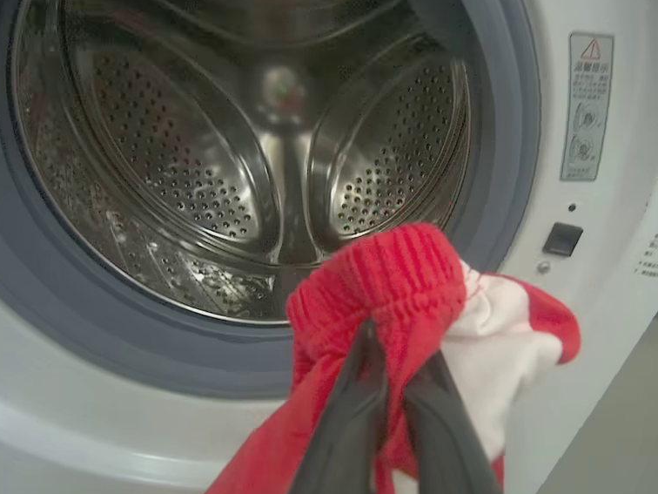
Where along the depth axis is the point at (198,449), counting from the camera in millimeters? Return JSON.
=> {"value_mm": 334}
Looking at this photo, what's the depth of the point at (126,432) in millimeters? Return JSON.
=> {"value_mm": 332}
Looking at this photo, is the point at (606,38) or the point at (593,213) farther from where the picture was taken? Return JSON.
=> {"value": "point at (593,213)"}
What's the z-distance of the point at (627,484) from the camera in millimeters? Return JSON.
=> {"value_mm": 674}
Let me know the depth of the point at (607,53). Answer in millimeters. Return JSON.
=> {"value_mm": 208}
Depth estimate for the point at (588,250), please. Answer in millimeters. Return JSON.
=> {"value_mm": 255}
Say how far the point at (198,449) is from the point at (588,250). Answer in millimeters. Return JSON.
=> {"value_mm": 323}
